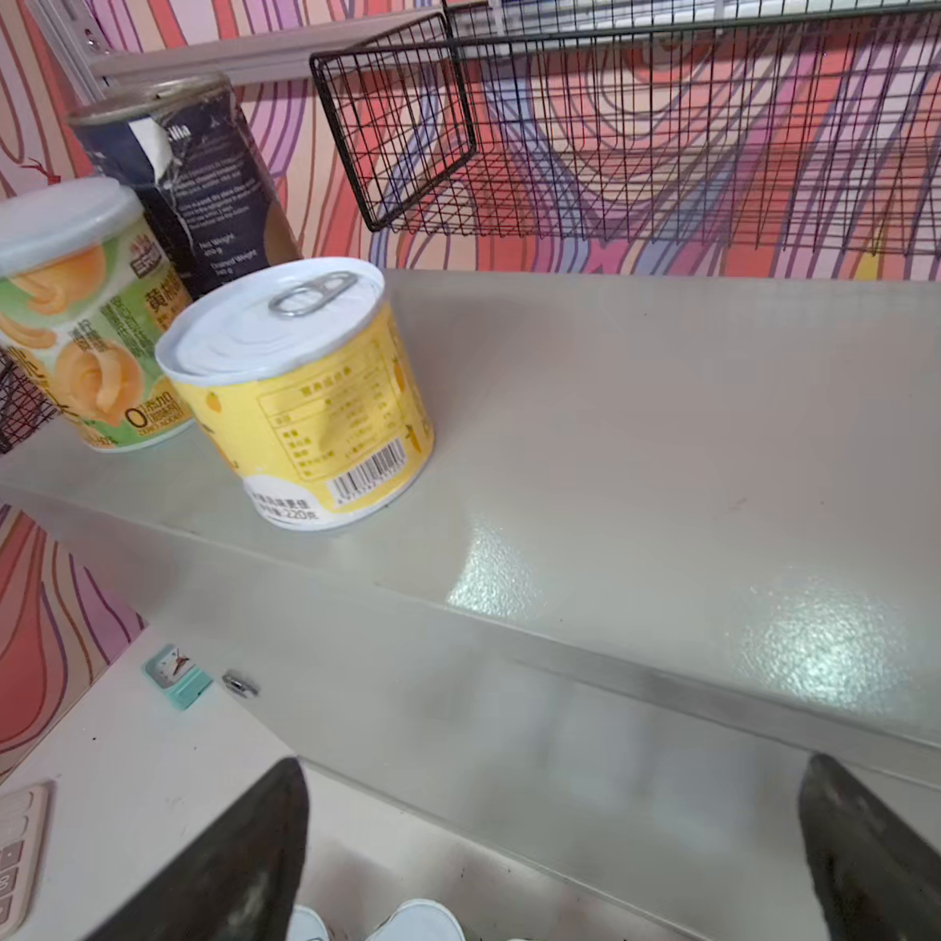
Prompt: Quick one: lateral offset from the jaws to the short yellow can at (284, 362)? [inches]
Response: Left by 2.9 inches

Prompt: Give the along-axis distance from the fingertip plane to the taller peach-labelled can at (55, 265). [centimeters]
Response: Around 15.5 centimeters

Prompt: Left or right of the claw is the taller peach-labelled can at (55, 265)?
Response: Left

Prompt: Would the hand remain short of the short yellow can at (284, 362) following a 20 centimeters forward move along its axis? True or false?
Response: False

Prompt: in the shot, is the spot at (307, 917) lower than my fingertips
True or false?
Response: True

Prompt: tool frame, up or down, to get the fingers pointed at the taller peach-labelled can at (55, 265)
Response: Up

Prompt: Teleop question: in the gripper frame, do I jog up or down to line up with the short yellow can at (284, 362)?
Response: Up

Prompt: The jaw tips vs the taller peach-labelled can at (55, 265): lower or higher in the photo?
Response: Lower

